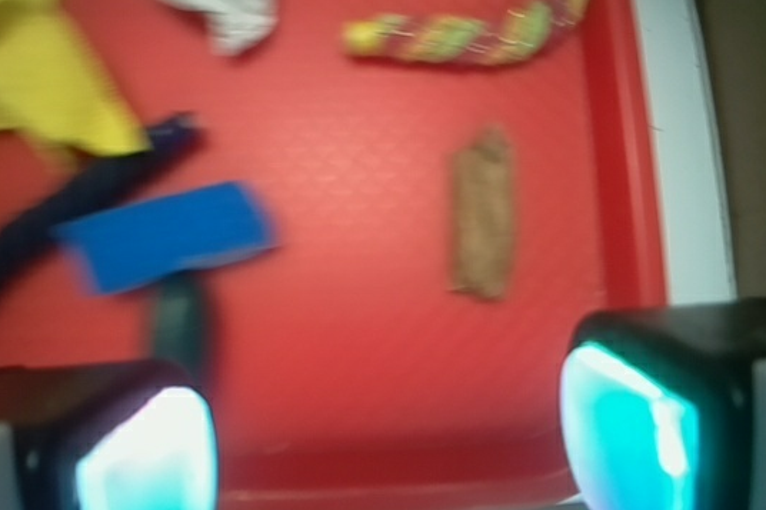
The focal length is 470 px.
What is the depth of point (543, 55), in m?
0.200
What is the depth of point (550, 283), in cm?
19.0
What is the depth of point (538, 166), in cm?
19.5
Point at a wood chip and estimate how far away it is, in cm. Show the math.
Position in the image: (480, 232)
Opposite edges: (483, 132), (483, 297)
Size in the image = 297 - 132 = 165 px
Actual size ≈ 6.7 cm
Distance from the camera = focal length * actual size / size in the image = 470 * 6.7 / 165 = 19.1 cm
